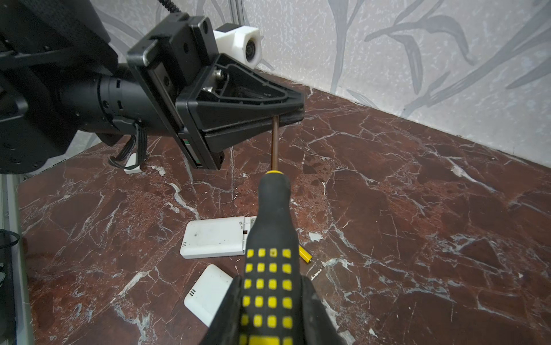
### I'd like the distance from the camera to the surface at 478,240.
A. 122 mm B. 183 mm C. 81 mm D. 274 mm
D

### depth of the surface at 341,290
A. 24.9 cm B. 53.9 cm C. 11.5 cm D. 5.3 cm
A

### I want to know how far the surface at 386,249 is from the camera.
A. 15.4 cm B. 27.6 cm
B

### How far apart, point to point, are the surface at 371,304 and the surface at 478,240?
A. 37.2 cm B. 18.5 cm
B

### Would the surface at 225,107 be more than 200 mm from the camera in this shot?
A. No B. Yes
A

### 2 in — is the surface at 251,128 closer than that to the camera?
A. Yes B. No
B

